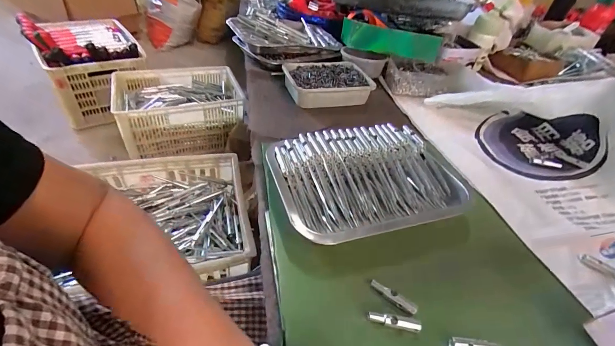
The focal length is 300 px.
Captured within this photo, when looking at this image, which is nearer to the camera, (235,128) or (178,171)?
(178,171)

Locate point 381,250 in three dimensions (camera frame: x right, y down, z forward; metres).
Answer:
(0.088, 0.092, 0.356)

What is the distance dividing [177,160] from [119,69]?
624 millimetres

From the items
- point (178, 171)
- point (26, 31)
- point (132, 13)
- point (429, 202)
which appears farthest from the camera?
point (132, 13)

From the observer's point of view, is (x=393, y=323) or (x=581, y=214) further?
(x=581, y=214)

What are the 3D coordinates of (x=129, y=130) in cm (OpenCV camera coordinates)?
(-62.7, -15.0, 105.5)

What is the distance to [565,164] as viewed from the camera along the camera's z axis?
542 mm

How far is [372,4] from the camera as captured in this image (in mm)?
713

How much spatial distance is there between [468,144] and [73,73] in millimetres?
1370

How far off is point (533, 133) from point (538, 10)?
2.438 ft

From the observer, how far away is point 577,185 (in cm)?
50.5

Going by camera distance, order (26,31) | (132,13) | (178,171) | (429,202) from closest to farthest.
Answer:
(429,202), (178,171), (26,31), (132,13)

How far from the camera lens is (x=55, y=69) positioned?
1118 millimetres

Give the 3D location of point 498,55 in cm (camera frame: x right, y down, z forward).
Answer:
(53.5, -32.9, 83.7)

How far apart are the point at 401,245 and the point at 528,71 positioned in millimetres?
786

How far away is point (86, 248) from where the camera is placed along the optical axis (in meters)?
0.256

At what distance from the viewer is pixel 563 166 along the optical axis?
21.06 inches

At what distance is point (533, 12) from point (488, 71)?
45.3cm

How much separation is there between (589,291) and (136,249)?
496mm

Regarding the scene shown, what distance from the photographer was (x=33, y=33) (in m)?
1.108

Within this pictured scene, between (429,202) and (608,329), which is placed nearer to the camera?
(608,329)

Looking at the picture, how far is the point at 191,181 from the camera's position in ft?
2.839

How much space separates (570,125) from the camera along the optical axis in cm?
58.9
